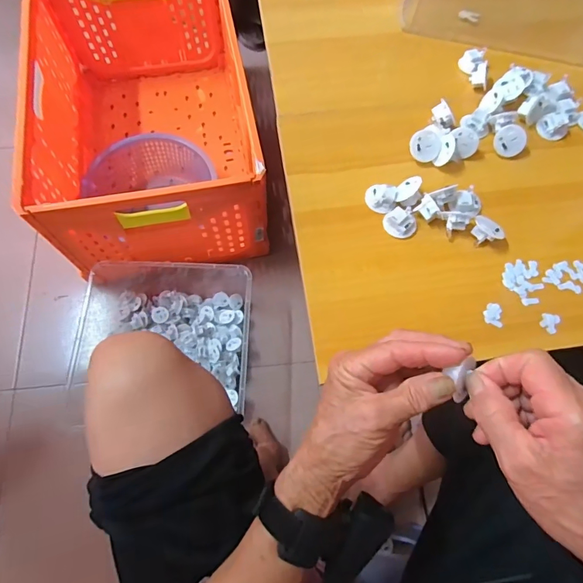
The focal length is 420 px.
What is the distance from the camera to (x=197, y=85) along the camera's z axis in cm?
111.0

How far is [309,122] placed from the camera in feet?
1.548

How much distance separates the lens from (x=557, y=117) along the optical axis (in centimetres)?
45.8

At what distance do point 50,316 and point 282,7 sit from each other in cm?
76.5

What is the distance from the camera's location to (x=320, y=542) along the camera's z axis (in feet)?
1.037

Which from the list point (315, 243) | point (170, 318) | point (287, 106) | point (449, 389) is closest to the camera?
point (449, 389)

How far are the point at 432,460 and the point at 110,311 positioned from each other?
64.1 cm

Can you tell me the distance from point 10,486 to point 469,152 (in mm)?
964

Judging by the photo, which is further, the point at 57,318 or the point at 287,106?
the point at 57,318

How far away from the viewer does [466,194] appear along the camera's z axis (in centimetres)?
41.8

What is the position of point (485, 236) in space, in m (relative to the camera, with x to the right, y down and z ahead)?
(0.188, -0.054, 0.401)

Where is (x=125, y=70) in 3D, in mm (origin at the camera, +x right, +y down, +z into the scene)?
(-444, -591, 1096)

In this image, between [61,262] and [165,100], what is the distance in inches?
19.95

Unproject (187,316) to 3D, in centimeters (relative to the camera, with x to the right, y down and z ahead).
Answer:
(-21.1, 5.1, 84.7)

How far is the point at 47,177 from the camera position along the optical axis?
2.543 ft

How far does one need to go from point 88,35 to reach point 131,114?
0.628 feet

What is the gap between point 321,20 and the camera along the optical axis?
21.25 inches

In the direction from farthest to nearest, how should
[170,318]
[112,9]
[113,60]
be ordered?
[113,60], [112,9], [170,318]

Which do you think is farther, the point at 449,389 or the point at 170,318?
the point at 170,318

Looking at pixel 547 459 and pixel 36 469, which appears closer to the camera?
pixel 547 459

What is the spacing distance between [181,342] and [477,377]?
2.046ft

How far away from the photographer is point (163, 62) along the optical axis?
3.601 ft

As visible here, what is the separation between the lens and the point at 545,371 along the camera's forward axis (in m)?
0.251
